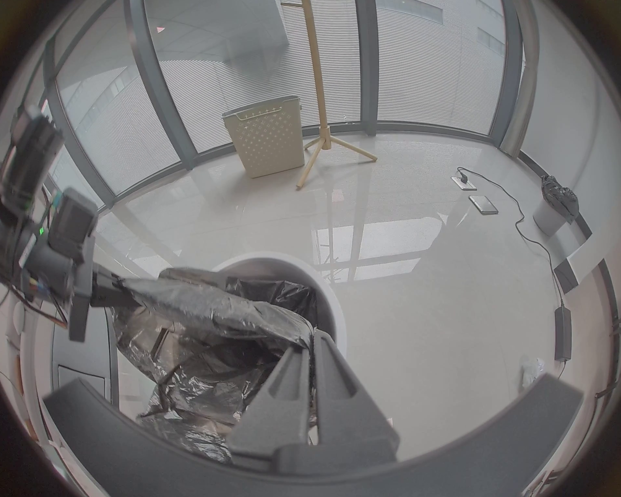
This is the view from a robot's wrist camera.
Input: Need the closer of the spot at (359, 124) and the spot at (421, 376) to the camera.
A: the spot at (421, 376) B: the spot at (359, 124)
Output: A
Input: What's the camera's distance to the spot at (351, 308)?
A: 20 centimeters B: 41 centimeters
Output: B
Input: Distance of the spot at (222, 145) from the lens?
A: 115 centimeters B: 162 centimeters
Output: A
